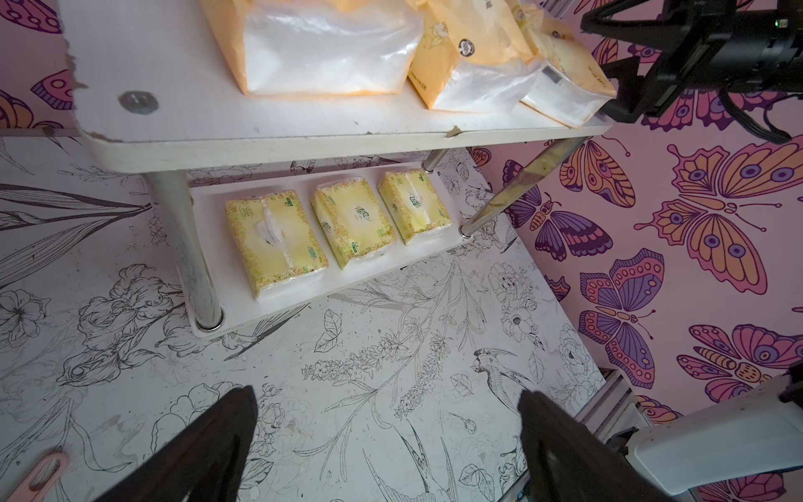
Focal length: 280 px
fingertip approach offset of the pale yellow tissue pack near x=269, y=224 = 27.2 cm
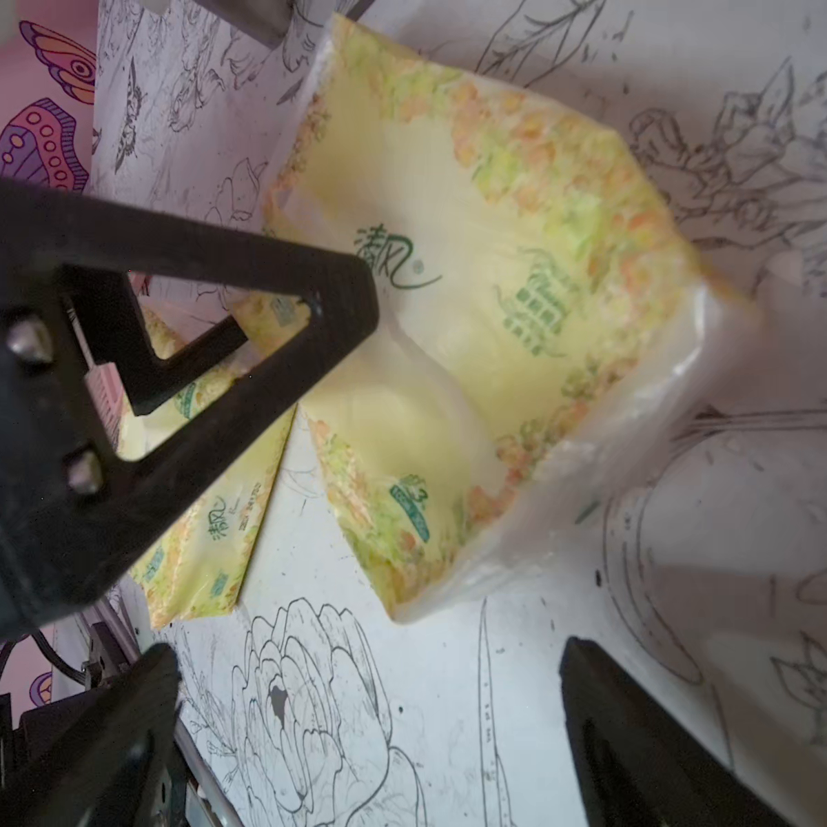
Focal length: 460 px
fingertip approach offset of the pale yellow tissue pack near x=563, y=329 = 2.4 cm
